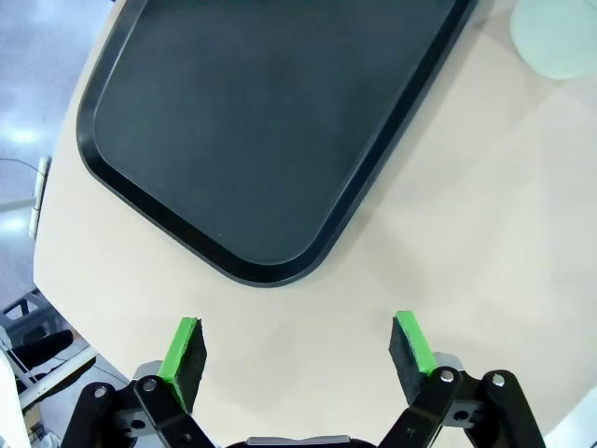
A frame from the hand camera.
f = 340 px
**Question:** How far is point (321, 377) from me, looking through this camera? (Unit: centimeters)
**Answer:** 26.8

**Question:** Quick one: depth of point (521, 134)? (Unit: centimeters)
**Answer:** 19.6

**Question:** Tell me the distance between the camera and point (345, 228). (Unit: centimeters)
**Answer:** 24.0

**Question:** Need depth of point (308, 231) from the camera. (Unit: centimeters)
**Answer:** 24.3

**Question:** point (261, 363) or point (406, 70) nearer to camera
**Answer:** point (406, 70)

**Question:** Estimate depth: point (471, 123). (Unit: centimeters)
**Answer:** 20.5

